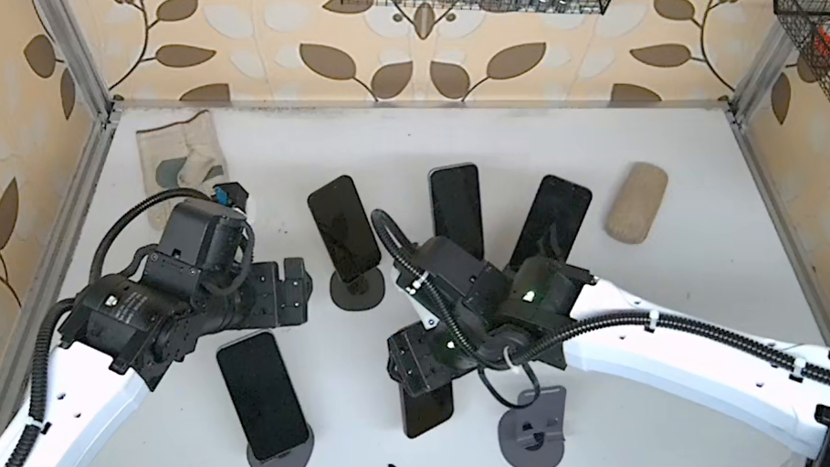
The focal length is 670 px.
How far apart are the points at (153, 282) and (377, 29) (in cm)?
69.6
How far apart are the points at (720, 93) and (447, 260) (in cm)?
89.3
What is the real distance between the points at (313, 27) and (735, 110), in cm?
78.6
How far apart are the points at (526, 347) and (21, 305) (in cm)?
83.0
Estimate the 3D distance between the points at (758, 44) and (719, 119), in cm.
14.3
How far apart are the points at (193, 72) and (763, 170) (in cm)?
103.3
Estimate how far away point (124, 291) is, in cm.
51.1
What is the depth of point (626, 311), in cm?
51.8
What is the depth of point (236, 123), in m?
1.221
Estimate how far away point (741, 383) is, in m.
0.465
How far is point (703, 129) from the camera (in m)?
1.211
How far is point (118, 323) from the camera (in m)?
0.495
